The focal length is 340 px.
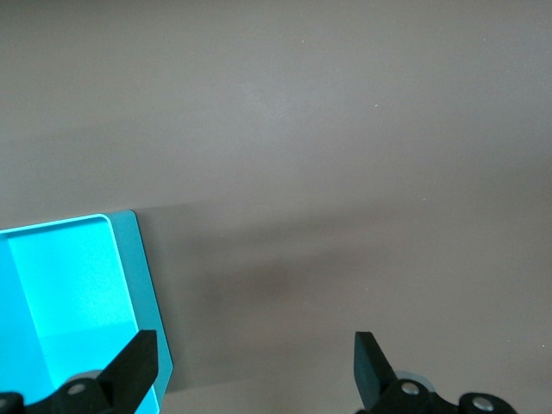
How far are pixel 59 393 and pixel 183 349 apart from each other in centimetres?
54.6

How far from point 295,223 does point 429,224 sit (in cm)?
22.9

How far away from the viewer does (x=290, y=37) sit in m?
0.515

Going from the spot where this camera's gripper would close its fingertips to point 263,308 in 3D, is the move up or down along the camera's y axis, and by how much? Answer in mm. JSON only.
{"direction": "down", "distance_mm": 109}

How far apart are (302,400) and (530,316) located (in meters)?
0.442

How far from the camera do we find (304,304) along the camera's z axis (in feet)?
1.928

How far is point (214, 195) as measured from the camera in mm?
554

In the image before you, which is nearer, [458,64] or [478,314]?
[458,64]

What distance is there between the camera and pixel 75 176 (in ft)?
1.794

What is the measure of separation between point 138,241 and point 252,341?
26.5cm

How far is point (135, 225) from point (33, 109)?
0.800ft

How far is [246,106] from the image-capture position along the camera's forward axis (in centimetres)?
53.1

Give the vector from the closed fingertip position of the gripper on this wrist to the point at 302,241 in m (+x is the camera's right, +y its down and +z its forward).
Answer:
(0.050, -0.009, 0.405)

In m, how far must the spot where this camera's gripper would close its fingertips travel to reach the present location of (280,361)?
0.490

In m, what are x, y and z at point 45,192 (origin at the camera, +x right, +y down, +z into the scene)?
(-0.388, -0.030, 0.551)

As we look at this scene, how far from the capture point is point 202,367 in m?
0.606

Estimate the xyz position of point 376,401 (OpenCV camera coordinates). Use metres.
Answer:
(0.032, 0.063, 0.109)

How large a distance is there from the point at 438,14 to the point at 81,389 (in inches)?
24.59

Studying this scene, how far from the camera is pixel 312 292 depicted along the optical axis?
1.916ft

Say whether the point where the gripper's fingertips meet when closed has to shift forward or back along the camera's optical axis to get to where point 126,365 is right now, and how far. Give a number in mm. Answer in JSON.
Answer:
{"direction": "back", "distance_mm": 45}

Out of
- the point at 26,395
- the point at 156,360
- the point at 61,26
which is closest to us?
the point at 156,360

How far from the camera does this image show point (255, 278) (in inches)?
22.79

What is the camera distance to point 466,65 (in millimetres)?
524

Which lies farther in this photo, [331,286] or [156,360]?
[331,286]

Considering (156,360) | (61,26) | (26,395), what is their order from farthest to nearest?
(26,395), (61,26), (156,360)

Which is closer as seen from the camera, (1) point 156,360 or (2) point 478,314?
(1) point 156,360

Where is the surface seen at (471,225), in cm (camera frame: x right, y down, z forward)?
(32.9, 2.5, 56.7)
